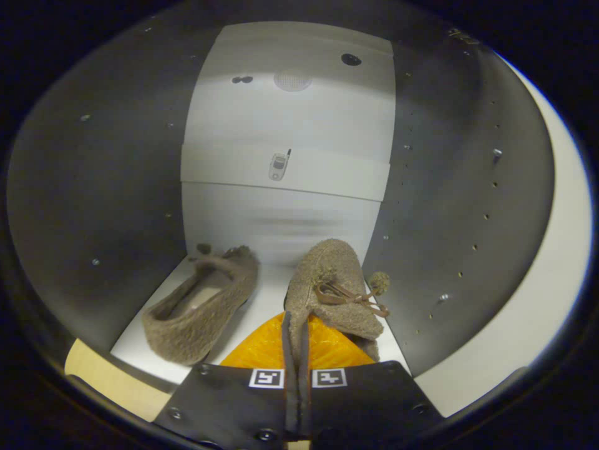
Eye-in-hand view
Q1. How far apart, point to point, are the spot at pixel (277, 272) and the spot at pixel (128, 174), in inches?
A1. 11.2

Q2. what is distance between the spot at pixel (217, 189) and the spot at pixel (261, 197)
(Unit: inches)
A2. 3.0

Q3. Estimate the extra distance from the camera to the spot at pixel (217, 189) compared with the spot at pixel (128, 174). (Unit: inches)
A3. 5.8

Q4. Please estimate how far the spot at pixel (380, 110) lies from the spot at pixel (424, 193). (Unit: inches)
A4. 7.5

Q5. What distance is the spot at pixel (277, 272) from the camera at, in inches?
A5. 13.3

Q6. How far is the spot at pixel (257, 163) from me, looking through this camera, in inches?
A6. 11.9

Q7. Give me the depth of the spot at pixel (424, 193). (Unit: inches)
A7. 8.2

